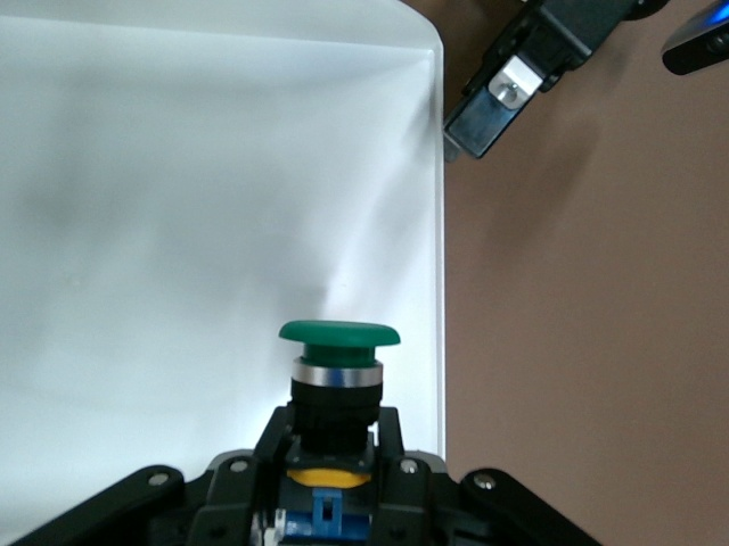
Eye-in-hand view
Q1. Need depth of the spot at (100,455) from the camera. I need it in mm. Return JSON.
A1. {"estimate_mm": 226}

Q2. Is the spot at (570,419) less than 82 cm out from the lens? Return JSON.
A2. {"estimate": true}

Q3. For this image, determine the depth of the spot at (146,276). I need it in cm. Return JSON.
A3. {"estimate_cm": 22.9}

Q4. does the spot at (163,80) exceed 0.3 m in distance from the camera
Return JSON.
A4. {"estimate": false}

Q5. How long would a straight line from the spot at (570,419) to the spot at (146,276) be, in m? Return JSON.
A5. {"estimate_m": 0.317}

